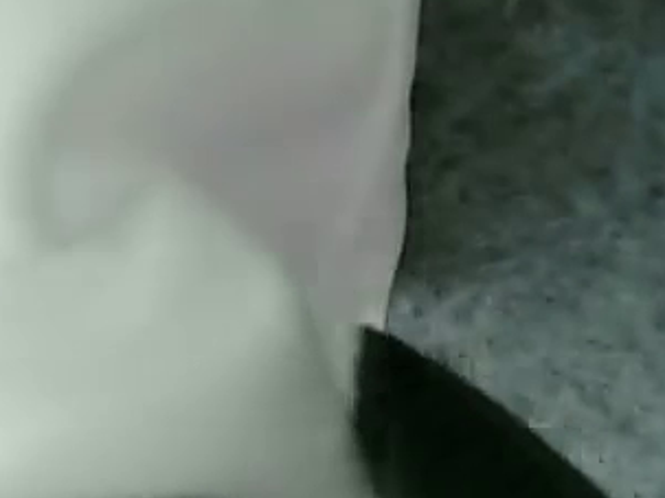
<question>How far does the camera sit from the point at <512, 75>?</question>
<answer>124 mm</answer>
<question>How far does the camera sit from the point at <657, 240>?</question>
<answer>128 mm</answer>
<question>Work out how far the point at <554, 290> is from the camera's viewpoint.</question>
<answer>133 mm</answer>
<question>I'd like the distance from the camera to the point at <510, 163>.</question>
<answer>128 mm</answer>
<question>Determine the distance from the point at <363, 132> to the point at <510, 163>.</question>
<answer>25 mm</answer>
